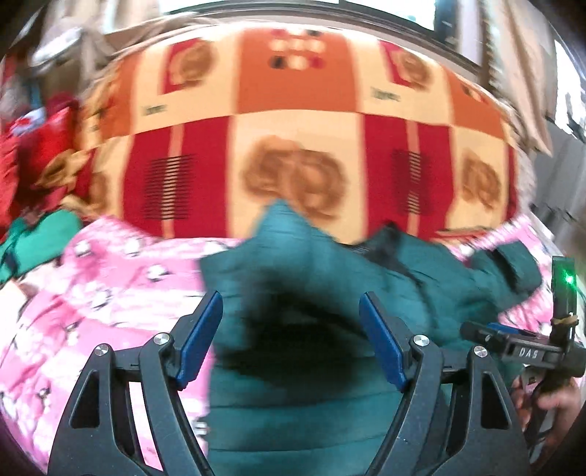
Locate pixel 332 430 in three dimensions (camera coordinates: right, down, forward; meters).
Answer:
(0.041, 0.186, 0.161)

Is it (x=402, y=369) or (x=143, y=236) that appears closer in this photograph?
(x=402, y=369)

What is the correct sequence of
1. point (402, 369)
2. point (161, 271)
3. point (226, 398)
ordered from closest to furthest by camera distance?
point (402, 369) < point (226, 398) < point (161, 271)

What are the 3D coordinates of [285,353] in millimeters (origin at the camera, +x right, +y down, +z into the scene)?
(-5, 123, 225)

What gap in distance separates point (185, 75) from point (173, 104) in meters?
0.076

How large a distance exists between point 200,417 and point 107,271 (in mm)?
322

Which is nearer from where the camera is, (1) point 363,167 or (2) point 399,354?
(2) point 399,354

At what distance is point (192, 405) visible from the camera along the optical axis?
18.4 centimetres

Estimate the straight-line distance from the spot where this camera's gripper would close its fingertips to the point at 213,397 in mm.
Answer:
156

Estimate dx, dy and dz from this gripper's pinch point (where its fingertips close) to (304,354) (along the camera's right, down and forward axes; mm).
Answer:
(16, 91, 98)

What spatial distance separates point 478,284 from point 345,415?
1.108ft

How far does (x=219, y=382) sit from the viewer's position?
0.195 m

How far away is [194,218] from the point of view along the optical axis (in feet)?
1.438

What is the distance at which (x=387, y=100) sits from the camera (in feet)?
1.315

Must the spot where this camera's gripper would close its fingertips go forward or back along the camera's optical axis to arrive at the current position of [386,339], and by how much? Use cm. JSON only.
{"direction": "back", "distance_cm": 5.0}

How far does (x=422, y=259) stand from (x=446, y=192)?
225 millimetres

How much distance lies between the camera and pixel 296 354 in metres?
0.227

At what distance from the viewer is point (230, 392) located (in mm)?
187

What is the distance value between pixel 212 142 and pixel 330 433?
20.34 inches

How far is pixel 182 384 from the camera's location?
60mm

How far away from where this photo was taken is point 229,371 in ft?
0.673

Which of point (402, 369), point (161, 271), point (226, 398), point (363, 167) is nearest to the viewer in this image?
point (402, 369)

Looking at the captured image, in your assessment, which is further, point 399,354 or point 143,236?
point 143,236

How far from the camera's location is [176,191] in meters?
0.432

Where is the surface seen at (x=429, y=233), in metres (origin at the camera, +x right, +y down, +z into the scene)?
(0.330, -0.019, 0.464)

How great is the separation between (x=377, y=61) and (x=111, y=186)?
2.306 ft

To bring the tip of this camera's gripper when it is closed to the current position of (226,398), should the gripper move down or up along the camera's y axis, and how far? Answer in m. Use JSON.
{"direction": "down", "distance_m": 0.124}
